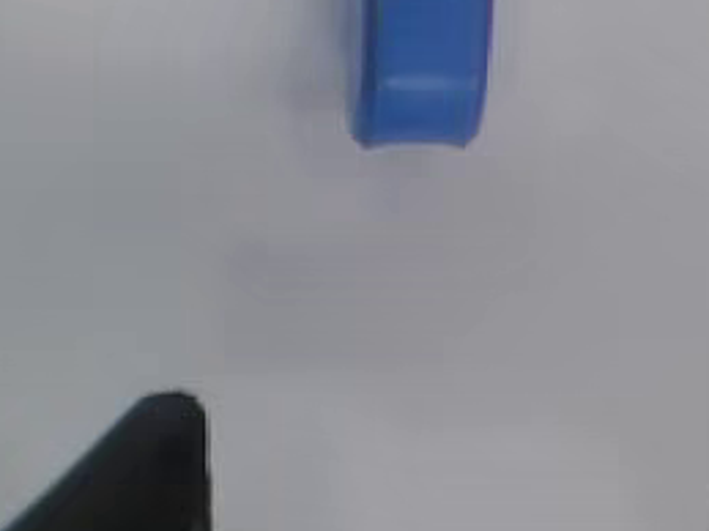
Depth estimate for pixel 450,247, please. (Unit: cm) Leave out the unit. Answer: 24
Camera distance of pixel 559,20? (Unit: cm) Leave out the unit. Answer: 22
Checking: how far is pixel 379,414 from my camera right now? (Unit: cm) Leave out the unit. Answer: 25
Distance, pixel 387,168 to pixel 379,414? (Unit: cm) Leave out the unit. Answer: 5
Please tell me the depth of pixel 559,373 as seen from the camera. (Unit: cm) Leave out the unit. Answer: 25
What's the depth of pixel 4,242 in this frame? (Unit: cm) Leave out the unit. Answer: 23
